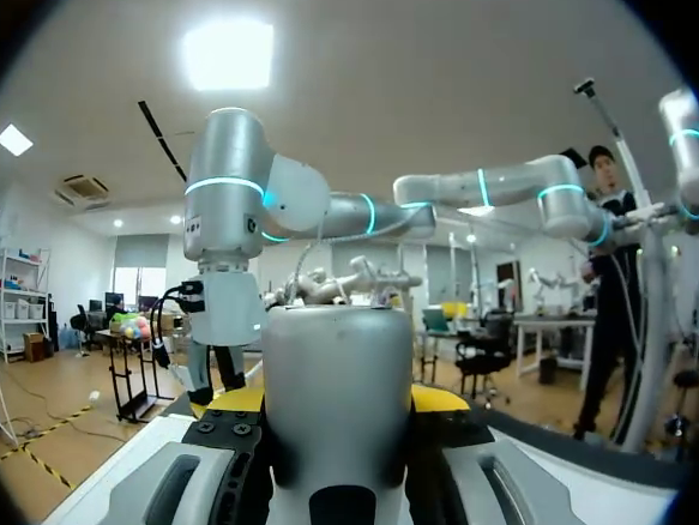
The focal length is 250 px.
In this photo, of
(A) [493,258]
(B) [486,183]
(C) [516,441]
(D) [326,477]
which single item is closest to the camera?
(D) [326,477]

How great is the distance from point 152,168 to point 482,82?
11.956 feet

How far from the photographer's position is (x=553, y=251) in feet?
12.675

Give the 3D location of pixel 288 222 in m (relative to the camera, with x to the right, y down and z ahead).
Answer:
(-0.080, -0.054, 0.326)

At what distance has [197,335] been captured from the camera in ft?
0.731

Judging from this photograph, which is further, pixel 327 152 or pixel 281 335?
pixel 327 152

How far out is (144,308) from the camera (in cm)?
363.4

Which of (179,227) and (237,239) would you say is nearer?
(237,239)

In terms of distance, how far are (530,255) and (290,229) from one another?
5.849m

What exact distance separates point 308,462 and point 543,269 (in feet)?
18.683

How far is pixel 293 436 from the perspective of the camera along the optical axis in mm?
64

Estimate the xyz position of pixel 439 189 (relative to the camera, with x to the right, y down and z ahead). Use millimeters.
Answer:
(214, -175, 565)

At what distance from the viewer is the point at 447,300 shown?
5.019 metres

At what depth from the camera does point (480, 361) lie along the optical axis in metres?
1.981

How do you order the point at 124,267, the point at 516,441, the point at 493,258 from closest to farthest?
the point at 516,441 < the point at 124,267 < the point at 493,258

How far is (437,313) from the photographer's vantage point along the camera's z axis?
2.305m

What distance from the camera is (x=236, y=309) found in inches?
9.14

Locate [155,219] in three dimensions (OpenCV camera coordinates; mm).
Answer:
(-3597, -863, 3680)

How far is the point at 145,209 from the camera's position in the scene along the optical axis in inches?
127.32

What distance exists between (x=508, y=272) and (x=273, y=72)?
224.28 inches

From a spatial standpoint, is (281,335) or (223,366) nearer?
(281,335)

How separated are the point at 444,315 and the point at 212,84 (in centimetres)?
280.0

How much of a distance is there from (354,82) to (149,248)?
4705mm
